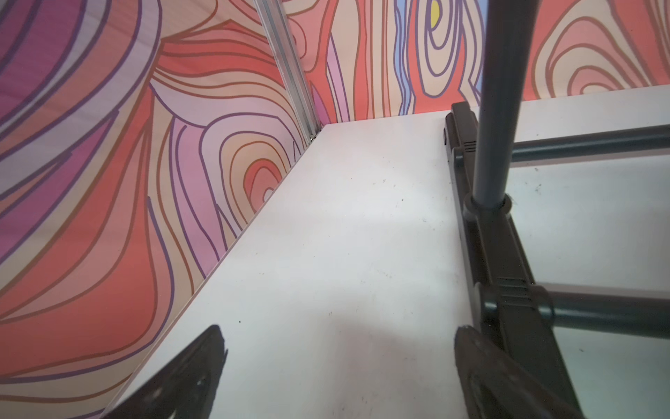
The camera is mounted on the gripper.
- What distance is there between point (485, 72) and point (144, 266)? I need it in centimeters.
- Around 36 cm.
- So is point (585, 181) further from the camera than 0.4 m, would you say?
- No.
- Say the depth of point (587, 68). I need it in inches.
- Around 13 in.
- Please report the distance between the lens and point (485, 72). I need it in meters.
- Around 0.13 m.
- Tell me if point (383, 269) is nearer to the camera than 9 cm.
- No.
